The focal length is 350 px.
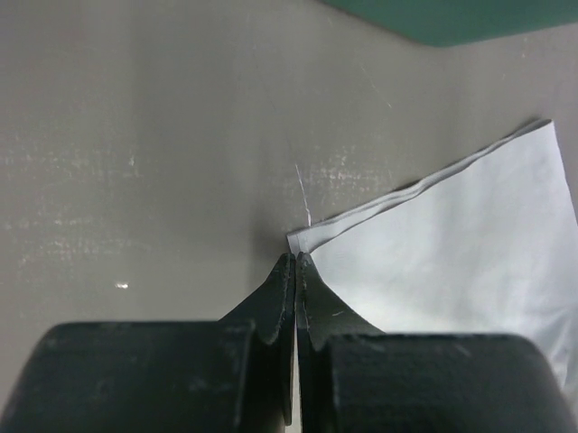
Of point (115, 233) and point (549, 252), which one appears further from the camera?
point (549, 252)

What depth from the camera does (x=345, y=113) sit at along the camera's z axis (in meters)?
0.14

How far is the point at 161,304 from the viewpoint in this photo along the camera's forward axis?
0.475 feet

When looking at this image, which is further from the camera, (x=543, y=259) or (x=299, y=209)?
(x=543, y=259)

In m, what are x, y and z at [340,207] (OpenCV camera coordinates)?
(0.020, -0.004, 0.153)

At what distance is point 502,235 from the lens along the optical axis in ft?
0.59

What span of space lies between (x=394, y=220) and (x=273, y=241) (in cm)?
5.6

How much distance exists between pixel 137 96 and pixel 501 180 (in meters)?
0.17

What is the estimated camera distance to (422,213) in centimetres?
16.4

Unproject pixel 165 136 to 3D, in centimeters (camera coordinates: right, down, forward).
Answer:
(-4.7, -3.0, 13.0)

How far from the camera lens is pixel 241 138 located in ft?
0.45

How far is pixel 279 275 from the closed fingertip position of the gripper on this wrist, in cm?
3.4

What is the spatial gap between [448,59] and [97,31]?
136 millimetres

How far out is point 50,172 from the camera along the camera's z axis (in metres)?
0.12

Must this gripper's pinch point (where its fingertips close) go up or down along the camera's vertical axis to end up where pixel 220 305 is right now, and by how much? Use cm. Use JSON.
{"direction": "down", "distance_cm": 1.9}

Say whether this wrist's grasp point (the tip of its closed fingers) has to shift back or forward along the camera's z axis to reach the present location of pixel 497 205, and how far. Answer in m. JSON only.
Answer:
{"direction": "forward", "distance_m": 0.024}

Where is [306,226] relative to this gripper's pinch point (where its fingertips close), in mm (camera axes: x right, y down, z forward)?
(5, -15, 3)

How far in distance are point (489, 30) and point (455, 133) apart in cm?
5.5

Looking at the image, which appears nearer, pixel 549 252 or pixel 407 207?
pixel 407 207

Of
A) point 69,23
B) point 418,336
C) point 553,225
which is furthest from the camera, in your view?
point 553,225

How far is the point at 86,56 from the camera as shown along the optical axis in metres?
0.12

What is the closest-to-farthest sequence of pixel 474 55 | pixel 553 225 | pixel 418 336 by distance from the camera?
pixel 418 336 < pixel 474 55 < pixel 553 225

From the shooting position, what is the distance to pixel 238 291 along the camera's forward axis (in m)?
0.15

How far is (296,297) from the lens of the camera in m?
0.10

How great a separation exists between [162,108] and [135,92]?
0.034 ft

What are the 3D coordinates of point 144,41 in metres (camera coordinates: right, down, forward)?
(-0.052, -0.061, 0.120)

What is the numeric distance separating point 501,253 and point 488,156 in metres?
0.05
